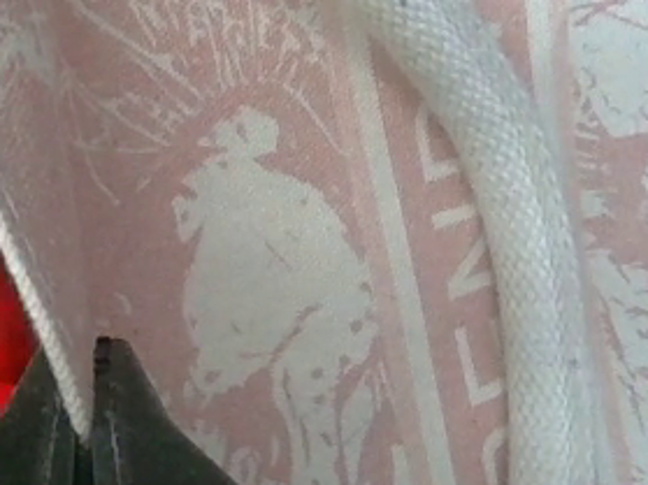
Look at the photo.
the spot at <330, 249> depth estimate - 6.9 in
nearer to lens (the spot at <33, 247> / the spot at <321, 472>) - the spot at <33, 247>
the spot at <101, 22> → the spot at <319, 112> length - 1.6 in
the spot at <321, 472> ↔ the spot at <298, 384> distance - 0.6 in
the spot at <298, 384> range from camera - 6.9 in
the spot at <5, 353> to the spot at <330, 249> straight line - 2.3 in
